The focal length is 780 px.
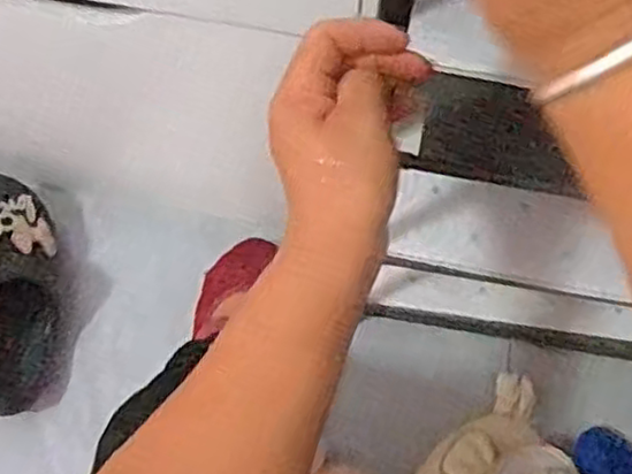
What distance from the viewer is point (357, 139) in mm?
347

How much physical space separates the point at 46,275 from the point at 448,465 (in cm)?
47.2

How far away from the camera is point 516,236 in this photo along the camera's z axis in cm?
68.1

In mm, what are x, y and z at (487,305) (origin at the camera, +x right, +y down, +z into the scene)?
(186, 74, 834)

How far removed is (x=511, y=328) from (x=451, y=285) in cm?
7.9

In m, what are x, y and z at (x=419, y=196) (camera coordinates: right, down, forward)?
(0.093, -0.036, 0.693)

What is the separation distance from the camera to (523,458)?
73.3cm

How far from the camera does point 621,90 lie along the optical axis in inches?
9.59

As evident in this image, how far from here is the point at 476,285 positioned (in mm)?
848

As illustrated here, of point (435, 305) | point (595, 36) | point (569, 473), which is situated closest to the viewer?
point (595, 36)

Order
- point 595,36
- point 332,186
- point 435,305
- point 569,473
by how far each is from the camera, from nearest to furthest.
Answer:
point 595,36 → point 332,186 → point 569,473 → point 435,305

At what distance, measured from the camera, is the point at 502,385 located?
0.841 m

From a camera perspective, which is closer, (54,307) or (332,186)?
(332,186)

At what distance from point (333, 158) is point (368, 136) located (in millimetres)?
19

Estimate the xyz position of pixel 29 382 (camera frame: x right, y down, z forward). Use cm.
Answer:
(-31.1, 15.9, 85.6)

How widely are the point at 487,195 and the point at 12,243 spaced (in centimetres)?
48.8

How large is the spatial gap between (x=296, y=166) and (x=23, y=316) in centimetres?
58.0

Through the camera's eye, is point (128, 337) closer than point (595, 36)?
No

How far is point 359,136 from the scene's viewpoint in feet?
1.139

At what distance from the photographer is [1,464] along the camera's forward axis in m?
0.850

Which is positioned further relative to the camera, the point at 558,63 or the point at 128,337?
the point at 128,337

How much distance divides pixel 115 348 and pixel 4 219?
19.0 centimetres

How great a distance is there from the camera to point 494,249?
684 mm
